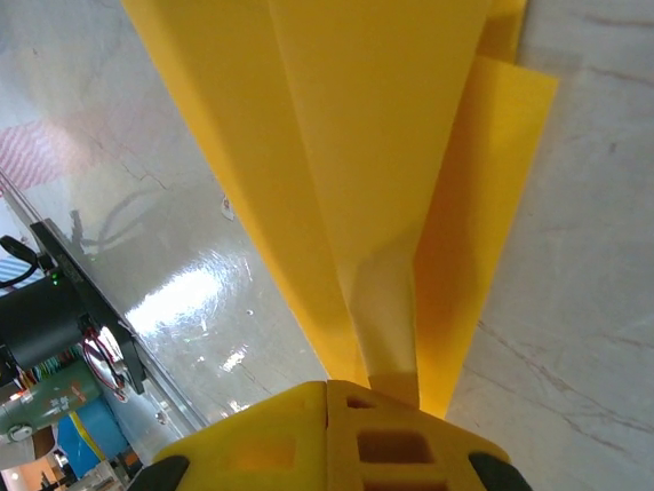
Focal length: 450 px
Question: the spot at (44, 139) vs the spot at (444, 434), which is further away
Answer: The spot at (44, 139).

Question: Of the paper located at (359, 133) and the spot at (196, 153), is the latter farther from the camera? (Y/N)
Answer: Y.

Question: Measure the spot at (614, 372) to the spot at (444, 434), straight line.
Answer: 2.5 centimeters.

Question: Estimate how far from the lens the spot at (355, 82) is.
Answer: 6.3 centimeters.

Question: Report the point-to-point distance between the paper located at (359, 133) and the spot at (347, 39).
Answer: 1.3 centimeters.

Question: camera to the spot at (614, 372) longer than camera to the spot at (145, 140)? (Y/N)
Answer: N.

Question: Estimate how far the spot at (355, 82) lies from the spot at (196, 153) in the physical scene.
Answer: 6.2 centimeters.

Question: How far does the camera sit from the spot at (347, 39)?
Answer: 6.0 centimeters.

